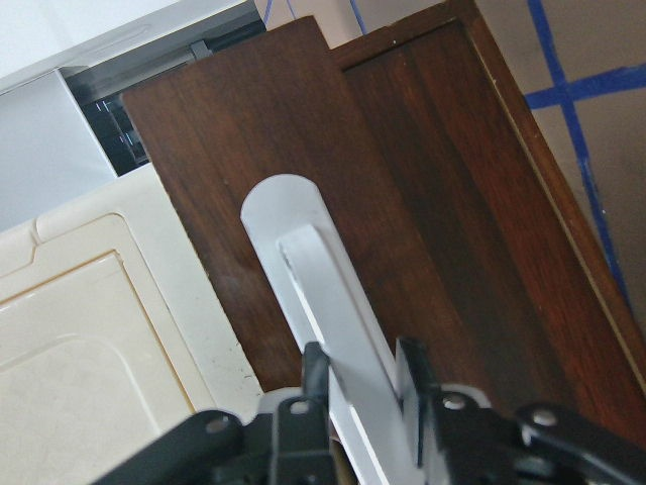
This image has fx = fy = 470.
Between the point at (522,177) and the white bar located at (323,293), what's closest to the camera?
Options: the point at (522,177) | the white bar located at (323,293)
the white bar located at (323,293)
Tell me how far it is between the white bar located at (323,293) and the point at (558,35).
Options: 36.9 centimeters | 8.9 centimeters | 18.1 centimeters
18.1 centimeters
How far into the scene is the point at (459,224), counting from the camera?
Options: 16.2 centimeters | 26.8 centimeters
26.8 centimeters
What depth would a depth sensor at the camera report for the point at (377,470)?
Options: 2.3 centimeters | 8.0 centimeters | 4.3 centimeters | 15.1 centimeters
15.1 centimeters
Between the point at (363,451) and the point at (106,217), which is further from where the shot was taken?
Options: the point at (363,451) | the point at (106,217)
the point at (106,217)
How far off is the point at (130,187) from whoever took this picture?
Options: 35.7 centimeters | 25.5 centimeters
25.5 centimeters
